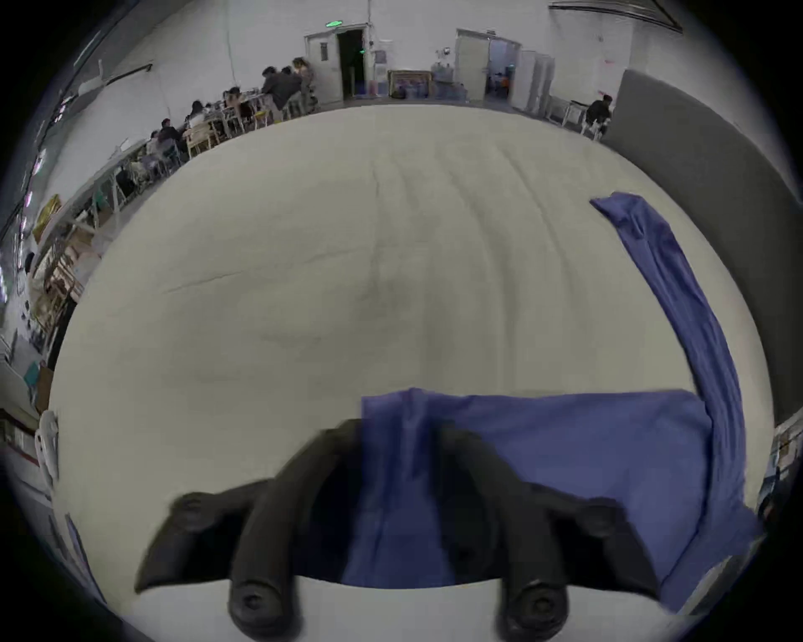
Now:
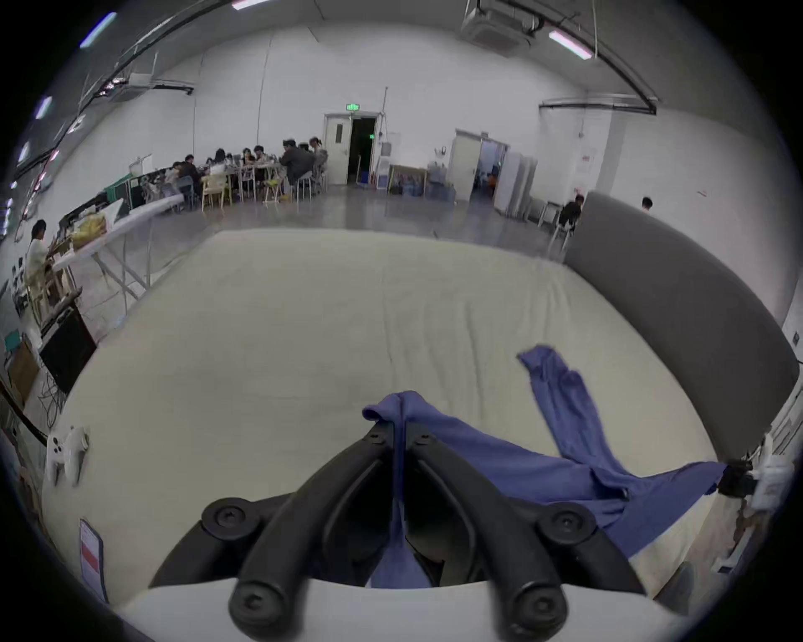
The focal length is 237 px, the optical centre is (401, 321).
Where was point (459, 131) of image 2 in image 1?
[461, 31]
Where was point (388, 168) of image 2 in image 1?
[386, 74]
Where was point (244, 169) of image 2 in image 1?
[226, 110]
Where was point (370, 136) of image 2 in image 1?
[360, 50]
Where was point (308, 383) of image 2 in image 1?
[232, 249]
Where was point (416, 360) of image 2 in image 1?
[426, 189]
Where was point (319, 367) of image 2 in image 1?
[255, 224]
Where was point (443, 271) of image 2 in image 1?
[459, 120]
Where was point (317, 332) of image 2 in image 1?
[266, 188]
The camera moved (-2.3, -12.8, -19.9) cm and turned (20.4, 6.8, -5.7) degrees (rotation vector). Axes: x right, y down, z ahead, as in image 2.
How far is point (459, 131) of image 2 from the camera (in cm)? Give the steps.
Match in image 1: (461, 31)
Lens distortion: too large to triangulate
Depth by eye ≈ 514.1 cm
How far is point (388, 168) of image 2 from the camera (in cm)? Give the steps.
Match in image 1: (386, 74)
Lens distortion: too large to triangulate
Depth by eye ≈ 555.3 cm
